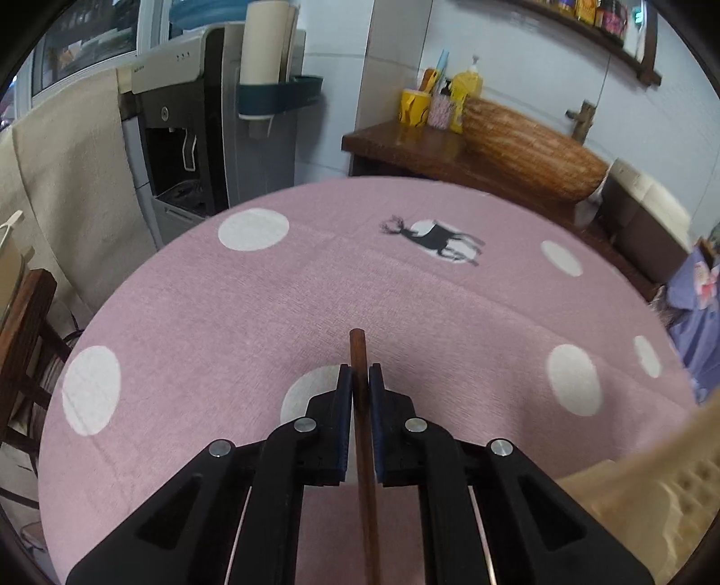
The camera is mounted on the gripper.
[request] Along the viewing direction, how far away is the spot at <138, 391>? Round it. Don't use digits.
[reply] thirteen centimetres
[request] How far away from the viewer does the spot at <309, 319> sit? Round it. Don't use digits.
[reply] eighteen centimetres
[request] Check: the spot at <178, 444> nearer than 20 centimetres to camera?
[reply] yes
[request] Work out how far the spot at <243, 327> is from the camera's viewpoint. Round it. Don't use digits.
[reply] seventeen centimetres
